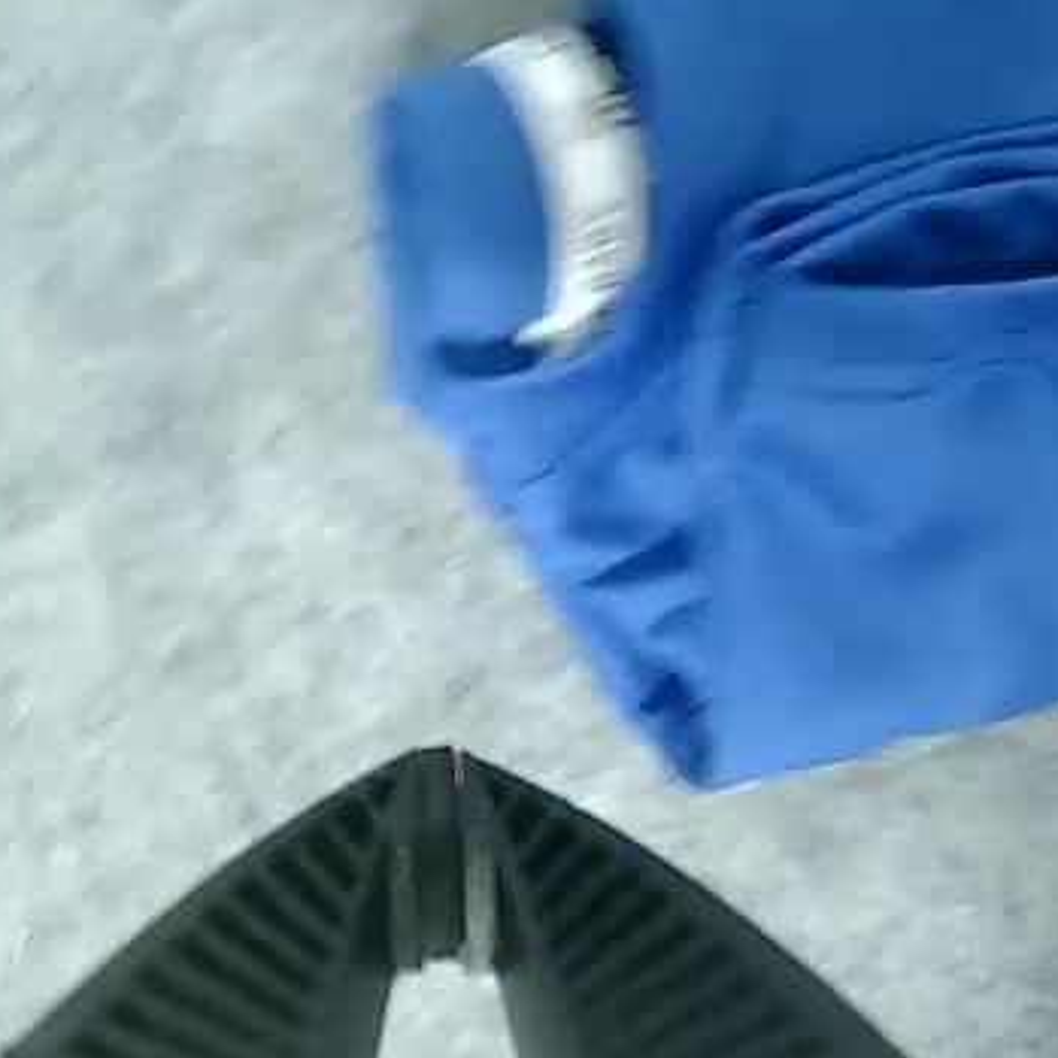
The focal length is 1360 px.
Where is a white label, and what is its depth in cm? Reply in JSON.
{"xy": [571, 183], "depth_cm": 17.9}
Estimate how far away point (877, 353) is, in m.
0.184
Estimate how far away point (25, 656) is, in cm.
23.0
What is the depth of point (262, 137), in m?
0.205
